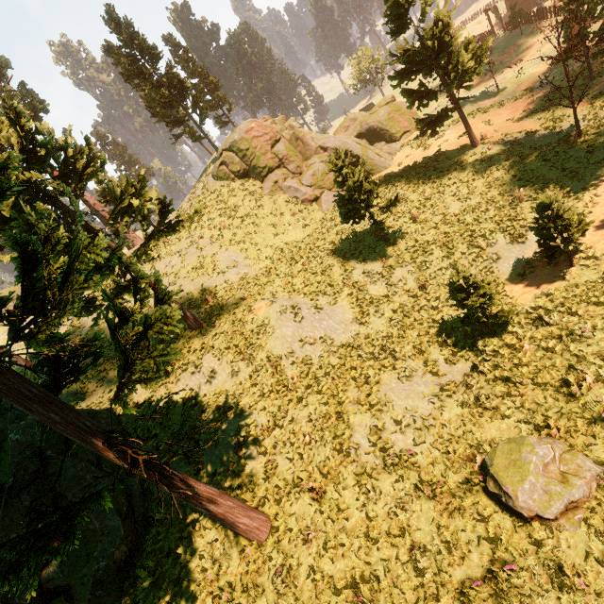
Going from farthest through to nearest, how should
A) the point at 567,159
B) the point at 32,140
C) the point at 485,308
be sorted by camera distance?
the point at 567,159, the point at 32,140, the point at 485,308

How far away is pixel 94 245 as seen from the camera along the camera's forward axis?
614 centimetres

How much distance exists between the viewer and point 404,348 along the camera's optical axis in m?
13.2

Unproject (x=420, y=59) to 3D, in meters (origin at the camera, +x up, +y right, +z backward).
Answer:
(16.16, 7.91, -20.16)

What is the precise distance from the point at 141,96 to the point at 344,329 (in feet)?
139

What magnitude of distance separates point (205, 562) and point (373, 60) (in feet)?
221

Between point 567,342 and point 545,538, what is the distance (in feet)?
20.3

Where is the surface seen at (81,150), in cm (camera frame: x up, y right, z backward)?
(775, -1127, -1545)

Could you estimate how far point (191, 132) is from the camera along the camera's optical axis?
40.4m

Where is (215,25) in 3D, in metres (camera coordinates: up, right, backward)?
(65.69, -20.48, -71.62)

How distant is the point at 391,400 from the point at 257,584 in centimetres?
646

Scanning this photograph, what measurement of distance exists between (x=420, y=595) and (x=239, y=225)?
26.9m

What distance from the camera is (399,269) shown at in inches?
671

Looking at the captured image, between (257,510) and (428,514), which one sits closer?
(428,514)

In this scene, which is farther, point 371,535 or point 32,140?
point 32,140

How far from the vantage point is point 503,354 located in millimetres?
10859

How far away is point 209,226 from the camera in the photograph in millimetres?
28938

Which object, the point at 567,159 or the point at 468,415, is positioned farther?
the point at 567,159

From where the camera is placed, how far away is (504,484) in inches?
268

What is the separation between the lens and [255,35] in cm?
7656

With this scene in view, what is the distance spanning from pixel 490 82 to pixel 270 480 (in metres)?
46.1

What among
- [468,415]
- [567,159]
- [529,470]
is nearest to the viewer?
[529,470]

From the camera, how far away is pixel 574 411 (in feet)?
26.1
